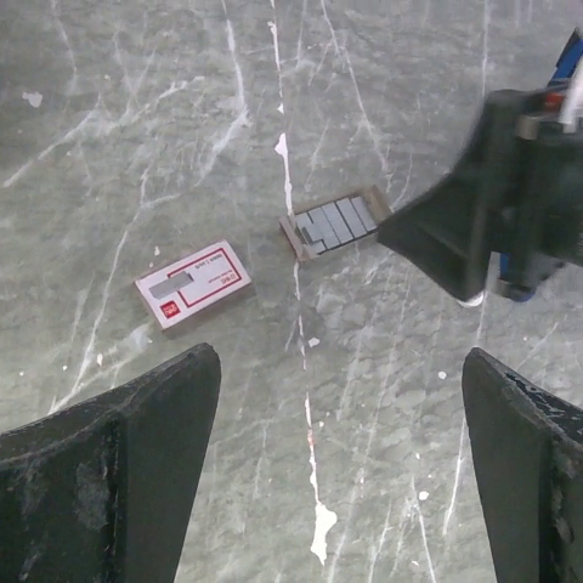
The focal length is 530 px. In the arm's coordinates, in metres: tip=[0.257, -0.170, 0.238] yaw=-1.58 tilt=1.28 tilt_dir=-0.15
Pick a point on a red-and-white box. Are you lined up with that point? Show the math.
Red-and-white box: at (205, 276)
Spot straight below the gripper: (206, 431)
Offset right in the picture ≈ -0.014 m
Offset up in the picture ≈ 0.101 m
Picture right, in the arm's axes = (cos(yaw), sin(yaw)) = (cos(-1.58), sin(-1.58)) = (-0.009, -1.000)
Picture up, in the arm's axes = (-sin(yaw), cos(yaw)) = (1.000, -0.009)
Move = offset right × picture right + offset up × picture up = -0.014 × (-0.009, -1.000) + 0.101 × (1.000, -0.009) = (0.101, 0.013) m
Goal = tip + move = (0.257, -0.170) + (0.101, 0.013) = (0.358, -0.157) m
Length of the move = √(0.101² + 0.013²) = 0.102 m
Lined up (within 0.02 m)? 0.102 ≥ 0.02, so no
